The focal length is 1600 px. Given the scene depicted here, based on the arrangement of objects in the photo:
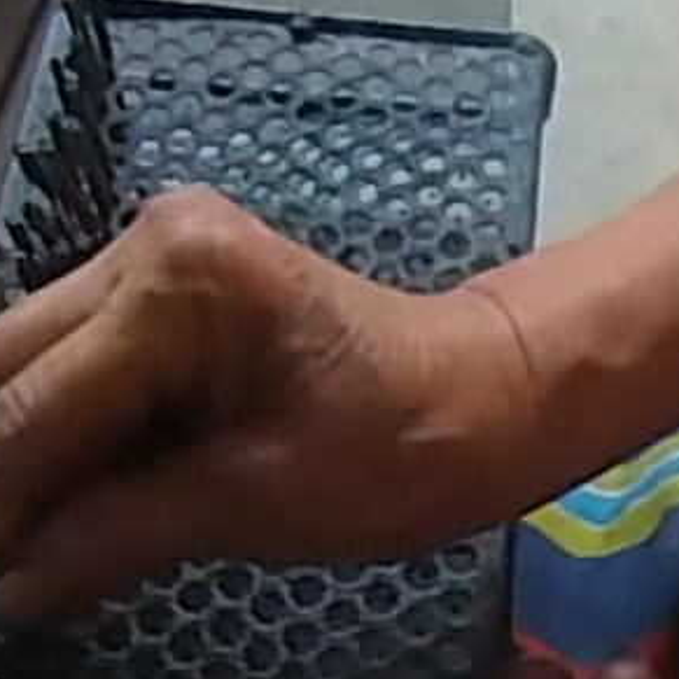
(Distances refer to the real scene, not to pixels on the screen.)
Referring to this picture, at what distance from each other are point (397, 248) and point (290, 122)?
0.052 metres

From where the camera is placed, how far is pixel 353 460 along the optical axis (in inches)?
11.68

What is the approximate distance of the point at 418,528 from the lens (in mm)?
310

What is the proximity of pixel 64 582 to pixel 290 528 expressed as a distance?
44 mm

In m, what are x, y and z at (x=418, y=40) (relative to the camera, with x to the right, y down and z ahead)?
(0.023, -0.087, 0.468)

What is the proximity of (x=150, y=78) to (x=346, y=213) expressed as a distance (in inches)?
2.88

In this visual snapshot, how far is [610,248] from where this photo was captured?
338 millimetres

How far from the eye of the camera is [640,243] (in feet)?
1.099

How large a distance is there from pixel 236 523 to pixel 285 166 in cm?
17.0

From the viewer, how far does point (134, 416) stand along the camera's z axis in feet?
0.956

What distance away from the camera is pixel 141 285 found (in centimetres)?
28.9

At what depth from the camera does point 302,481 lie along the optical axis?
294 millimetres

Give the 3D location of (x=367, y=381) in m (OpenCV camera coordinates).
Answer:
(0.005, 0.008, 0.298)

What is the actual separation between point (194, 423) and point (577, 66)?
0.961 m

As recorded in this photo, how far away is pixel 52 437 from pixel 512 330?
96 millimetres

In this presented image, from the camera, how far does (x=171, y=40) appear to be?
467 mm

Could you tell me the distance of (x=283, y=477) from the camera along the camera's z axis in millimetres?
292

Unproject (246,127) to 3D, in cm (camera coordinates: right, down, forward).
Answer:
(-2.7, -6.1, 45.5)
